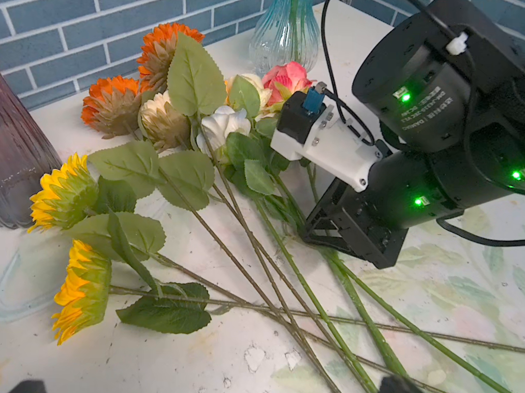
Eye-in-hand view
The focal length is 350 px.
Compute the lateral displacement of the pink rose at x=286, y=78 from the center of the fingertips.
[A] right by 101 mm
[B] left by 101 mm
A
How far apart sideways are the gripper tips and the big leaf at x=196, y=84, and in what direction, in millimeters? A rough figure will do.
Left by 17 mm
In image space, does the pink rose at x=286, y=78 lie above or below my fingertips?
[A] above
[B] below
A
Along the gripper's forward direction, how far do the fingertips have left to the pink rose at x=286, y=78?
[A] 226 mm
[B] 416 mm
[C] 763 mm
B
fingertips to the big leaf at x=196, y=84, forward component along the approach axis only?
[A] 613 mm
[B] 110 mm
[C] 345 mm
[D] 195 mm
C
